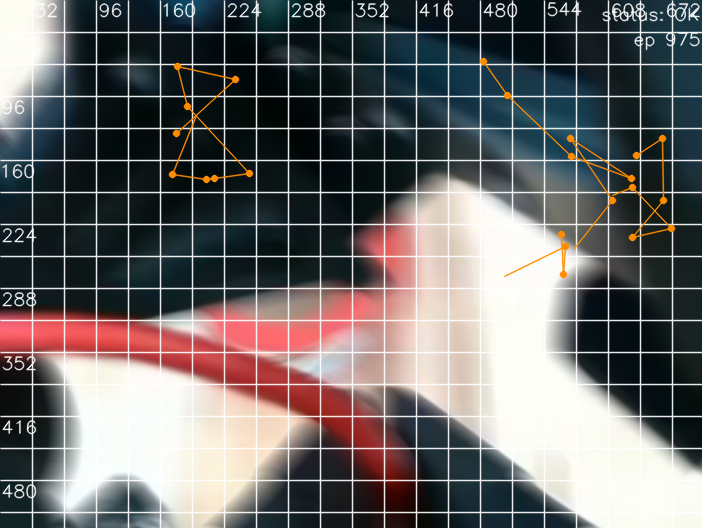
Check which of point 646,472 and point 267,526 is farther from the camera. Point 646,472.
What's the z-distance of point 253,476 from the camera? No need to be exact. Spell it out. Eleven inches.
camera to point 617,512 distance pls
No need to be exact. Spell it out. Eleven inches.
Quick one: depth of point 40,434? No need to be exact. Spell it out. Four inches.
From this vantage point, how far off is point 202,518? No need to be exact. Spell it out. Ten inches.
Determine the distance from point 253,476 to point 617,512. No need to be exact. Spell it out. Six inches.
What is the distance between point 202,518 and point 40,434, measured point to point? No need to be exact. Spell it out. Seven inches.
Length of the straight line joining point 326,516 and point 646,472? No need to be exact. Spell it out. Eleven inches.
